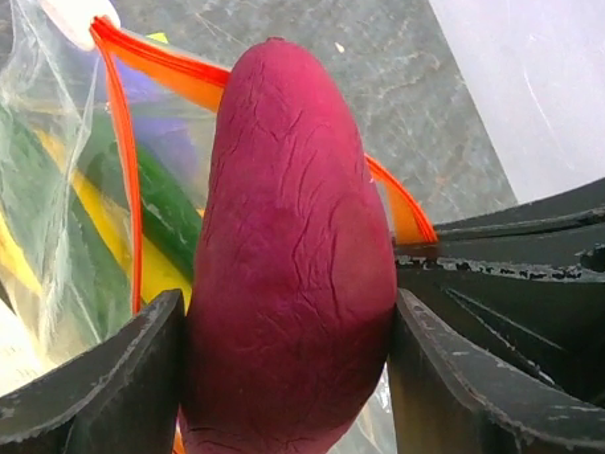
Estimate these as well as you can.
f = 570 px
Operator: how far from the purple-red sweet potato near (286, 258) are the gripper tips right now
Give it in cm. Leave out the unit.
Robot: 3.2
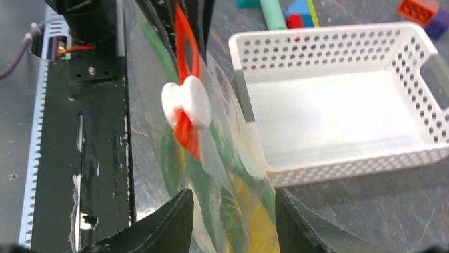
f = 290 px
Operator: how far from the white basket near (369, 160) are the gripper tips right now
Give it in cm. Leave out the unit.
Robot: 24.5
